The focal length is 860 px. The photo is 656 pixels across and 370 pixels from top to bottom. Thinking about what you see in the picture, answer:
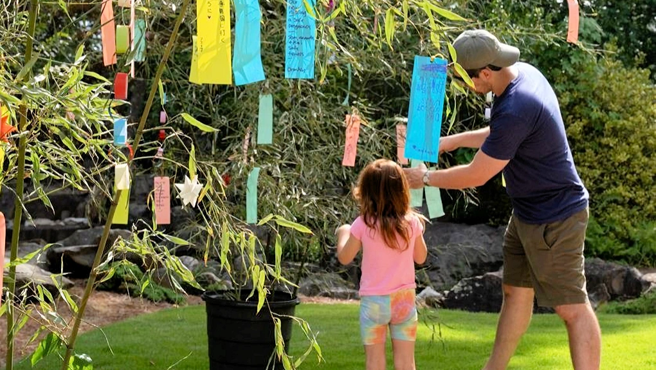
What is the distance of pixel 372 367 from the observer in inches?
126

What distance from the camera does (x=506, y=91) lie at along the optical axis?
2975mm

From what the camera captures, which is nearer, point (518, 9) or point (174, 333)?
point (174, 333)

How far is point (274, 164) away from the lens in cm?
366

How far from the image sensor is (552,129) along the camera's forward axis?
2975mm

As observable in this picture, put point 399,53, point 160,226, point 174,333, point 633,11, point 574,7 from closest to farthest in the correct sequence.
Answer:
point 574,7 < point 399,53 < point 174,333 < point 160,226 < point 633,11

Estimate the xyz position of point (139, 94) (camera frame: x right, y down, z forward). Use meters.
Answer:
(-1.69, -0.81, 7.77)

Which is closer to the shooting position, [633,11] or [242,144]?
[242,144]

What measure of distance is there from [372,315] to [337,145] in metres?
1.05

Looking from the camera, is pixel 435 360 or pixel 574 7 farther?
pixel 435 360

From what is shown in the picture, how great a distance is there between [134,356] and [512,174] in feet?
7.20

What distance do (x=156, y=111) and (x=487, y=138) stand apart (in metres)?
3.69

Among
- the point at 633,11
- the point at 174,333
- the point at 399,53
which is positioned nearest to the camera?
the point at 399,53

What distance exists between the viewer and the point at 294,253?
279 inches

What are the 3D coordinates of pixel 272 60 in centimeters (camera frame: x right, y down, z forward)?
(-25, -57, 396)

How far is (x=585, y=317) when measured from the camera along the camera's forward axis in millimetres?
2941

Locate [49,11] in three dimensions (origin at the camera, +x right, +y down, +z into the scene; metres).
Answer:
(-1.32, -0.82, 4.11)

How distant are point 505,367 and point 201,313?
299 cm

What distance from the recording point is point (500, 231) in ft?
28.0

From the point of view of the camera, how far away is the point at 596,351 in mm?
2936

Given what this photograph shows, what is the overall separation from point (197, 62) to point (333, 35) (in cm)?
37

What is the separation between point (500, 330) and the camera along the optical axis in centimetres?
333

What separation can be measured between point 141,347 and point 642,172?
18.1 feet
